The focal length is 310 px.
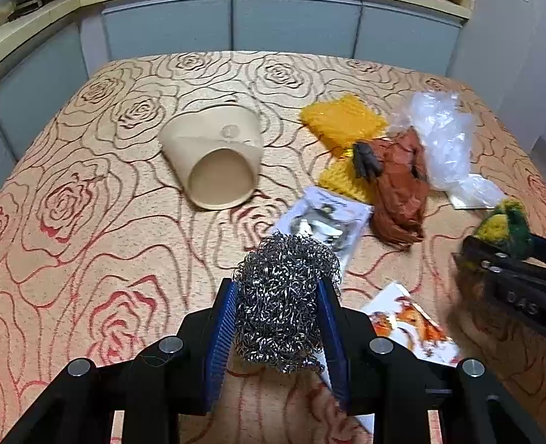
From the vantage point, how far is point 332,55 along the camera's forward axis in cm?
80.8

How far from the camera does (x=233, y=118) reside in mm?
249

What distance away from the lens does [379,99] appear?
1.185 ft

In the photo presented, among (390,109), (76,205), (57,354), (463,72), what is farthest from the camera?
(463,72)

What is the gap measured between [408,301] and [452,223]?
97 mm

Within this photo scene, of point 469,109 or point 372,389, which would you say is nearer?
point 372,389

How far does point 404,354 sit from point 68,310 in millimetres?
203

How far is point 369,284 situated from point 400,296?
0.075 ft

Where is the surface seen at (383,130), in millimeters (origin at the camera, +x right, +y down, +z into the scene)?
(104, -85, 268)

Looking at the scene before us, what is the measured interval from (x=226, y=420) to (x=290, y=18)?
0.87 m

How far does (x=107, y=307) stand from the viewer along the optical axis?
17.8cm

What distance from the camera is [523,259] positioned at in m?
0.18

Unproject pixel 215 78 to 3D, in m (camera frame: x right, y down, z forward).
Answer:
(-0.077, -0.191, 0.377)

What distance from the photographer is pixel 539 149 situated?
154.5 centimetres

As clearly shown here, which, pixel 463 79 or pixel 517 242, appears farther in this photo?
pixel 463 79

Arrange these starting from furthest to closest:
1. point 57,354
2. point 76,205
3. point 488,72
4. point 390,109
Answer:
point 488,72, point 390,109, point 76,205, point 57,354

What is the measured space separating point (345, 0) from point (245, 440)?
92.8 centimetres

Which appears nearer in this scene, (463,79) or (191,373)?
(191,373)

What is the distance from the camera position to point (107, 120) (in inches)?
12.17

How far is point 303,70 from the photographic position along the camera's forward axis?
40.1cm

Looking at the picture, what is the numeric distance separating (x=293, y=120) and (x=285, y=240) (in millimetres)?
220

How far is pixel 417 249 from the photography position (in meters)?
0.22

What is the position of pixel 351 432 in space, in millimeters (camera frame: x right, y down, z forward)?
(43, 117, 139)
